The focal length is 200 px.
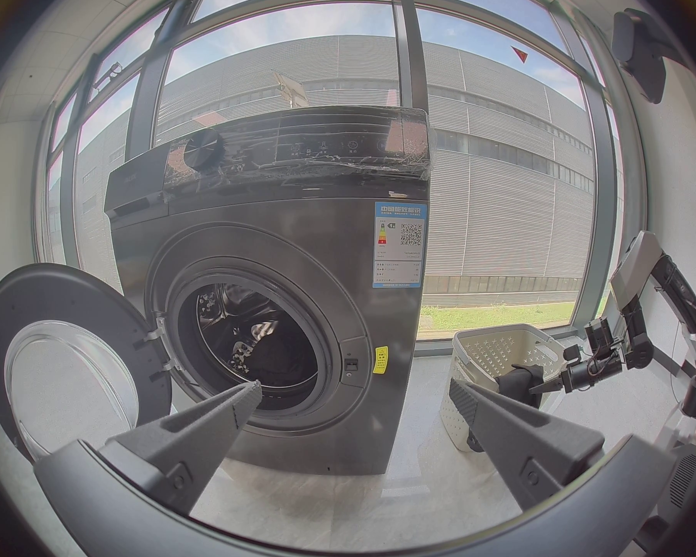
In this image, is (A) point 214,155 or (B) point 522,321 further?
(B) point 522,321

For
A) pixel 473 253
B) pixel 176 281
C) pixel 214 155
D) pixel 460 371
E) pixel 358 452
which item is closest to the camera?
pixel 214 155

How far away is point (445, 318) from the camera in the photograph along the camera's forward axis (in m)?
0.987

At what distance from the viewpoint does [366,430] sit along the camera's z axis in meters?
0.358

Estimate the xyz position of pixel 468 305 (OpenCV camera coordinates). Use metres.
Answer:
(0.646, 0.144, 0.970)

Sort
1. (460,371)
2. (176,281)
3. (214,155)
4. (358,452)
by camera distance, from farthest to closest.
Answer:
(460,371)
(358,452)
(176,281)
(214,155)

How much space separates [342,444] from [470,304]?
0.926 metres

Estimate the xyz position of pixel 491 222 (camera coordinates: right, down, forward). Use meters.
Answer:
(0.697, -0.278, 0.833)

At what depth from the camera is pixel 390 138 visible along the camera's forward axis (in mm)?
207

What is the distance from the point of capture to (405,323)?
0.280 m

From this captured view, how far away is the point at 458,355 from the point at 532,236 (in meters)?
0.884

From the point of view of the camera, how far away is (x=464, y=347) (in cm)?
60.7

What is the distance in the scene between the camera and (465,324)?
99.7 centimetres

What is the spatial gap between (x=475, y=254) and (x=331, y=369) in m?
0.907

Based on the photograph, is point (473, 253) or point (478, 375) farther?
point (473, 253)

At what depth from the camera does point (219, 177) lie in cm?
21.9

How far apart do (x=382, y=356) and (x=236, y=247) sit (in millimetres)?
270

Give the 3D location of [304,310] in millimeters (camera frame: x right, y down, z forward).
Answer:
(-63, 46, 284)

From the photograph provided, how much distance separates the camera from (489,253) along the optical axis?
2.890 ft

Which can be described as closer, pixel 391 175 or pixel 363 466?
pixel 391 175

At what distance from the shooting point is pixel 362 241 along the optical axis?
248 millimetres

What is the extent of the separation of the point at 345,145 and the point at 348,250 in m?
0.127

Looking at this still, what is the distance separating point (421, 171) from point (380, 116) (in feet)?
0.283
